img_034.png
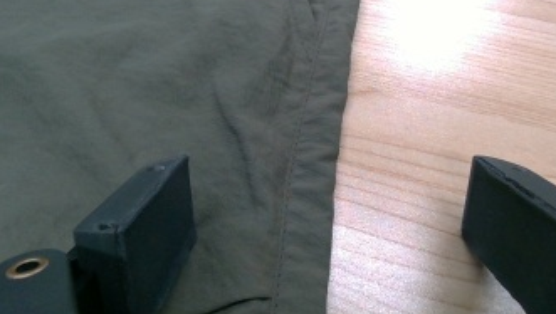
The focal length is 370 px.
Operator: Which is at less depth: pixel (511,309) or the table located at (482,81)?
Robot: pixel (511,309)
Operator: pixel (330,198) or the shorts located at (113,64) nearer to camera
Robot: pixel (330,198)
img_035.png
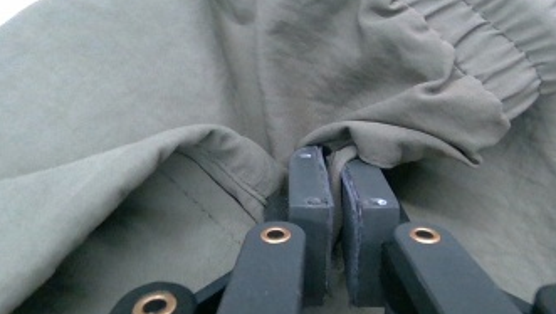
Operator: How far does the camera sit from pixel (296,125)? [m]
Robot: 0.123
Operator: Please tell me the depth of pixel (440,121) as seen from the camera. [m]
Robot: 0.093
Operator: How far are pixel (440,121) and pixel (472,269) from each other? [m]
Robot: 0.045
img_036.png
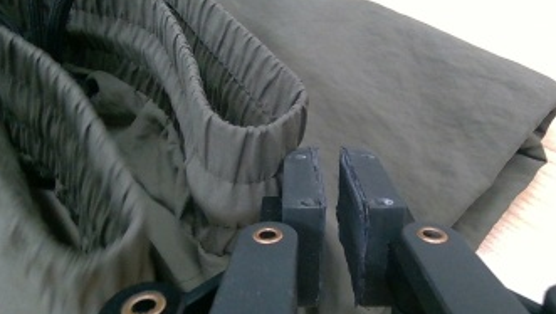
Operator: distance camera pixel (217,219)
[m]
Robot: 0.109
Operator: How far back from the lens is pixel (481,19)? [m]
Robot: 0.203
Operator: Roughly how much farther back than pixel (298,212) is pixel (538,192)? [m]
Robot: 0.071
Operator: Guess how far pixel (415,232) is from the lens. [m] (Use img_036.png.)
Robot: 0.068
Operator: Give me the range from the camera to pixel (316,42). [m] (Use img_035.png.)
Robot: 0.114
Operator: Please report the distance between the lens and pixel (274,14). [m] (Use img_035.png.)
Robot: 0.118
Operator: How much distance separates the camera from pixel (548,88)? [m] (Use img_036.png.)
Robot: 0.144
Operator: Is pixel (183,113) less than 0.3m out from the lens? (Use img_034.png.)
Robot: Yep
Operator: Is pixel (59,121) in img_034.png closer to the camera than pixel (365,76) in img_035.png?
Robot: Nope
